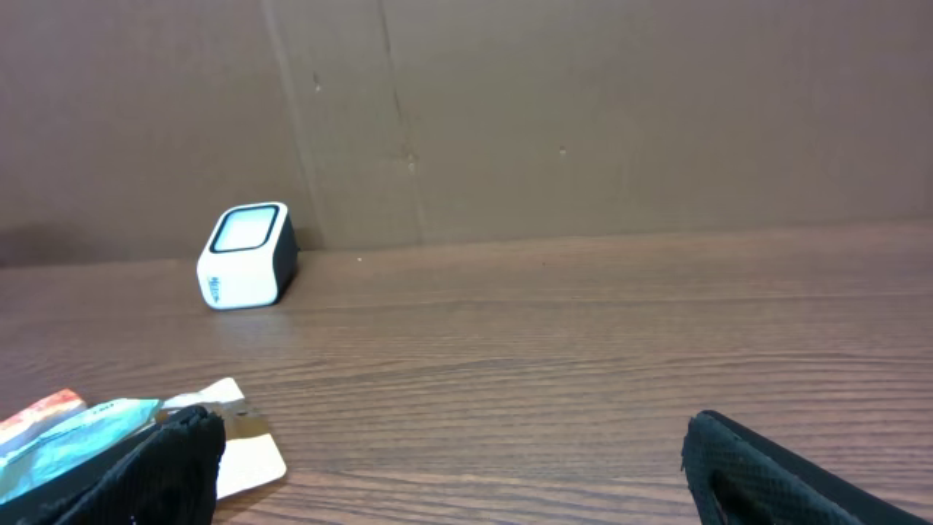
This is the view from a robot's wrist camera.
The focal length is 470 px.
Find the gripper displacement, left-right and up-down in the camera view, that aligns it with the teal packet. [cm] Use signs: + is right and down.
(-25.4, 16.5)

How far to go forward till I'm level with the teal packet in cm?
16.1

